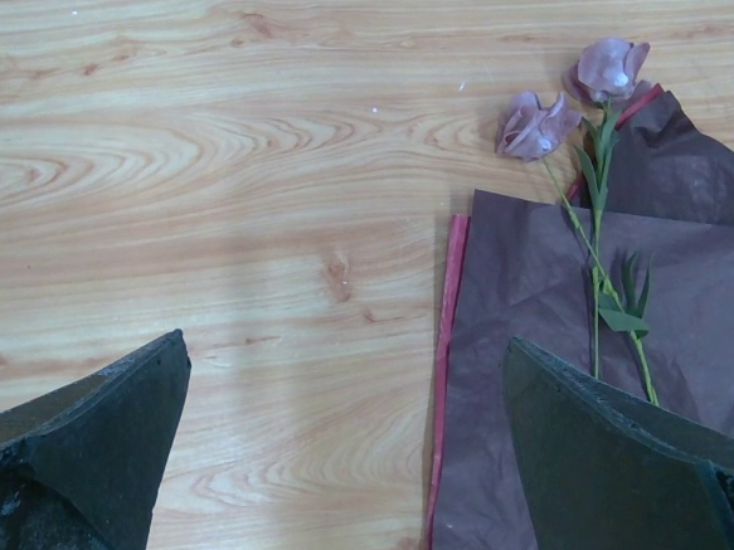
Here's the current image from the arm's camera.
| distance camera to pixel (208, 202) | 34.3 centimeters |
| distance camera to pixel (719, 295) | 35.4 centimeters |
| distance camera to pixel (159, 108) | 34.8 centimeters |
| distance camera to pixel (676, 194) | 38.5 centimeters |
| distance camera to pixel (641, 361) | 35.3 centimeters |
